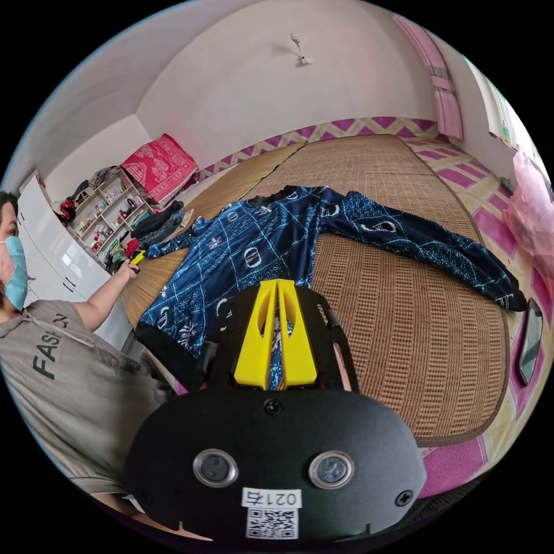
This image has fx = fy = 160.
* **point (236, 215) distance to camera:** 731 mm
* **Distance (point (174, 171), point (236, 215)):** 2473 mm
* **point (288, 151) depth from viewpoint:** 1335 mm
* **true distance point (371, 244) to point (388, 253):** 48 mm
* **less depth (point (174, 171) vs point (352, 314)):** point (352, 314)
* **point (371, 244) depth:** 376 mm
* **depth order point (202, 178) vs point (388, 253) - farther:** point (202, 178)
